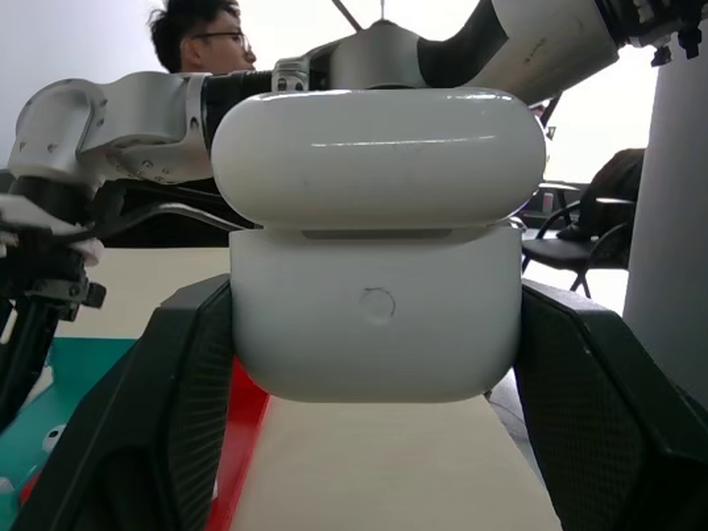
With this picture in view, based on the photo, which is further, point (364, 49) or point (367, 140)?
point (364, 49)

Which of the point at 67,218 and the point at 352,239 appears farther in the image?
the point at 67,218

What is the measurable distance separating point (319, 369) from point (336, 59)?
264 mm

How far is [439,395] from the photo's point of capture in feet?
0.29

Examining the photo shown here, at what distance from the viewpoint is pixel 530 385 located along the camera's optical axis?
3.49 inches

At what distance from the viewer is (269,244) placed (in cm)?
8.6

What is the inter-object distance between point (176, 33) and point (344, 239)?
101.3 centimetres

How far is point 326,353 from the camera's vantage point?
0.09 metres

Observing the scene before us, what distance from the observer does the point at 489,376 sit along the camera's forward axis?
0.09 metres

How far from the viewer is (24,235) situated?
254 millimetres

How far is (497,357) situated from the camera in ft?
0.28

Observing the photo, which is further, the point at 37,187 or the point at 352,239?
the point at 37,187

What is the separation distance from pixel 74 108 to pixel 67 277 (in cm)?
9.8

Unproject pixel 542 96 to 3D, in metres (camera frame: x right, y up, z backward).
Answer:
(0.104, 0.094, -0.290)

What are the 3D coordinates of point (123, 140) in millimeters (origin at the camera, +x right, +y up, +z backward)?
(-128, 70, -283)

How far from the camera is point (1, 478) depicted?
9.99 inches

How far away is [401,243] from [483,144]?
20 millimetres

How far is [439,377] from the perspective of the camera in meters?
0.09

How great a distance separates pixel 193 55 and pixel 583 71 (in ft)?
2.77

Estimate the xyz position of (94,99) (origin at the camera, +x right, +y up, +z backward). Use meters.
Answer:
(-0.150, 0.096, -0.293)

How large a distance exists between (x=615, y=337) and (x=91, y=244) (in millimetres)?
286
